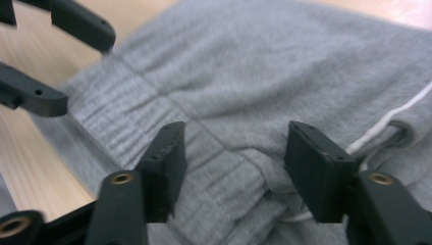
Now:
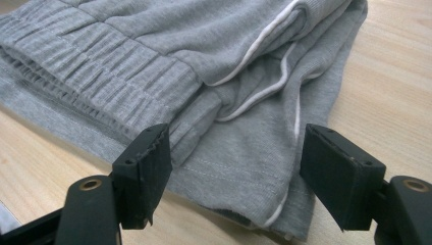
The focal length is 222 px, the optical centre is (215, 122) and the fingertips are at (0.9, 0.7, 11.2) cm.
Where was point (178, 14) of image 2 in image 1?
[248, 102]
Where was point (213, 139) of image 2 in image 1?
[271, 243]
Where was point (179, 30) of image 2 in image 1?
[248, 120]
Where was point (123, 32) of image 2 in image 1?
[186, 112]
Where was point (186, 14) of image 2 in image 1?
[257, 102]
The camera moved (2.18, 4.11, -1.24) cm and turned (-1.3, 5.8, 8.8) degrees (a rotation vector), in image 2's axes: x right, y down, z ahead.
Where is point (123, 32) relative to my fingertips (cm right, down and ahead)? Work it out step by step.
Match in image 1: (186, 112)
Lens distortion: small
Without the rotation = (186, 112) rotated by (1.3, -5.8, -8.8) degrees = (161, 113)
Shift in y = 113 - 32 = 81 px
Pixels from centre = 113 - 122 = -9 px
Depth = (focal length × move down - pixels from centre × move ahead) / shift = (222 × 4.11 - (-9) × (-1.24)) / 81 = (912.42 - 11.16) / 81 = 901.26 / 81 = 11.1 cm
Right of the camera = (x - centre x) × depth / focal length = (123 - 215) × 11.1 / 222 = -4.6 cm
Down from the camera = (y - centre y) × depth / focal length = (32 - 122) × 11.1 / 222 = -4.5 cm
Offset = (right, down, depth) - fingertips = (-4.6, -4.5, 11.1) - (0.9, 0.7, 11.2) = (-5.5, -5.2, -0.1) cm
Would closing now pinch that exact spot? no
